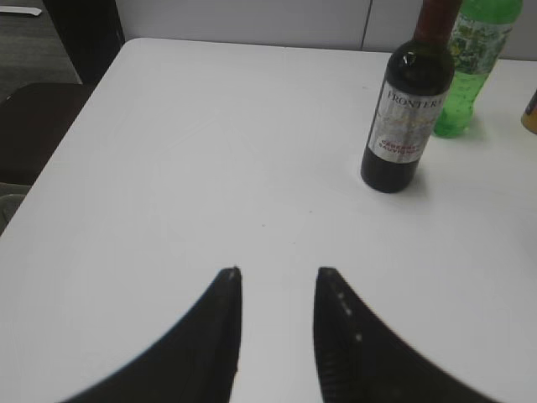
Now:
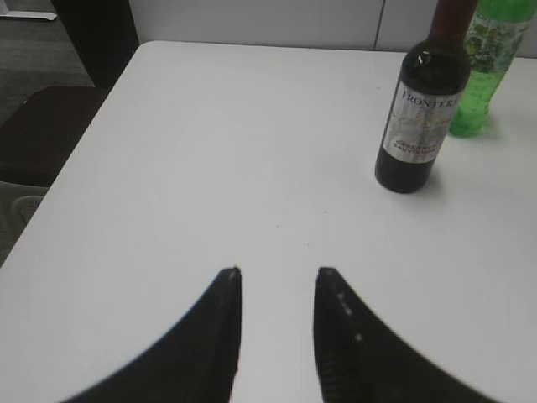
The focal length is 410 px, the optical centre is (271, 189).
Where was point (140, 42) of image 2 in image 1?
[126, 39]
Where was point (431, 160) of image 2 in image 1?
[416, 160]
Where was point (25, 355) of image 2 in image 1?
[5, 356]
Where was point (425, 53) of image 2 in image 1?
[410, 53]
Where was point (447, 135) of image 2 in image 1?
[432, 135]
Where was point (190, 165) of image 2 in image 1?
[175, 164]
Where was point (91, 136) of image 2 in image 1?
[74, 133]
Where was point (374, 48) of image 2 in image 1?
[361, 48]
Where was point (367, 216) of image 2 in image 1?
[352, 215]
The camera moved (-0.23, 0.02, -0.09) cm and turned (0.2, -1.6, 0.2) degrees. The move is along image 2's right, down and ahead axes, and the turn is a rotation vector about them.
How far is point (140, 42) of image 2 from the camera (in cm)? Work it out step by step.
Match in image 1: (126, 39)
Lens distortion: small
Without the rotation = (126, 39) rotated by (-0.2, 1.6, -0.2) degrees = (138, 43)
Disparity in x = 138 - 140 = -2 px, too small to triangulate
Estimated depth: about 71.3 cm
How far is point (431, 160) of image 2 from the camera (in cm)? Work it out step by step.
Match in image 1: (416, 160)
Lens distortion: small
Without the rotation = (416, 160) rotated by (-0.2, 1.6, -0.2) degrees = (429, 161)
Disparity in x = 429 - 431 = -2 px, too small to triangulate
Estimated depth: about 42.0 cm
